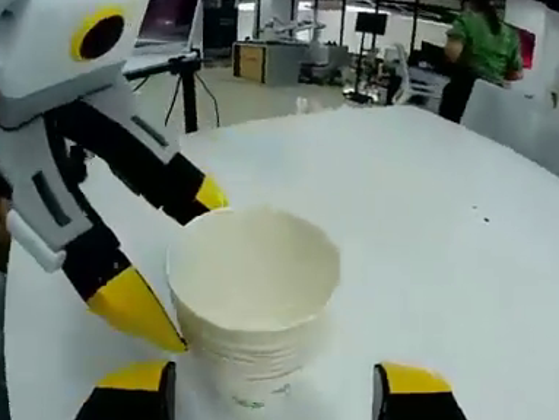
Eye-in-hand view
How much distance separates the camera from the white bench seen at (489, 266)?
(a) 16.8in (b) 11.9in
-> b
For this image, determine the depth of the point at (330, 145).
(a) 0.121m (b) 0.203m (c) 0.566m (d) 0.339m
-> c
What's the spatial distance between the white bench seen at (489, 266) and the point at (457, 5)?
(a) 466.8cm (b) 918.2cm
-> a
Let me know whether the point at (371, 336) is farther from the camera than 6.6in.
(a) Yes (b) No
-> a
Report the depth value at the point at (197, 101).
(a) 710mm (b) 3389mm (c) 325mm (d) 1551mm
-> b
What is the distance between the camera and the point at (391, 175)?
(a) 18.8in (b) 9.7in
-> a
